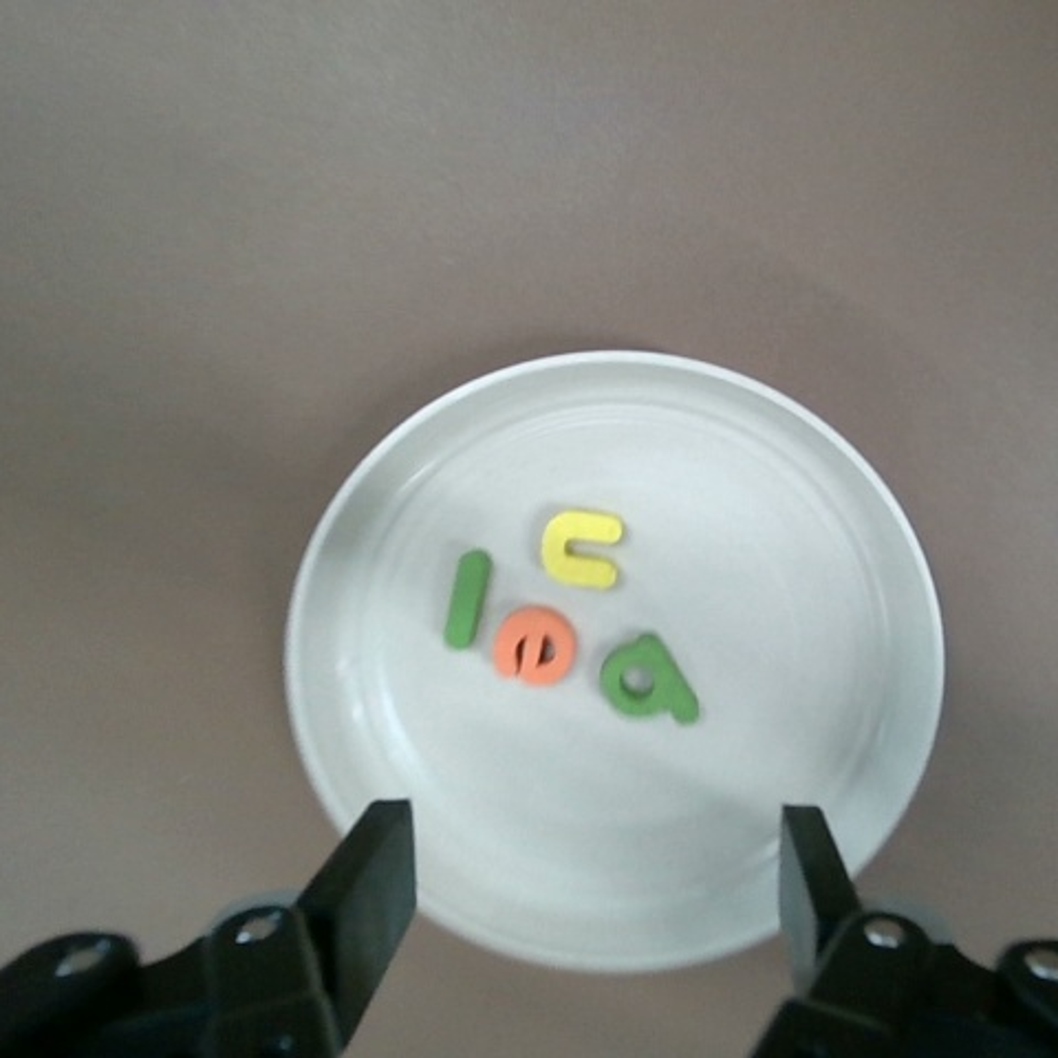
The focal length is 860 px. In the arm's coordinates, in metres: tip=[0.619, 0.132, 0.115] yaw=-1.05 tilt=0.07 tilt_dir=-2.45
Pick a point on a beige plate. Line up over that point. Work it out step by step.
Beige plate: at (832, 532)
Where the gripper would land: (616, 655)
Offset right in the image ≈ 0.068 m
Offset up in the image ≈ 0.040 m
Image right, in the arm's axes = (cos(yaw), sin(yaw)) = (cos(-1.05), sin(-1.05)) = (0.498, -0.867)
Image up, in the arm's axes = (-sin(yaw), cos(yaw)) = (0.867, 0.498)
Move = offset right * image right + offset up * image up = 0.068 * (0.498, -0.867) + 0.040 * (0.867, 0.498) = (0.069, -0.039) m
New position = tip + move = (0.619, 0.132) + (0.069, -0.039) = (0.688, 0.093) m
Distance to move = sqrt(0.069^2 + (-0.039)^2) = 0.079 m
Already lined up (within 0.02 m)? 0.079 >= 0.02, so no
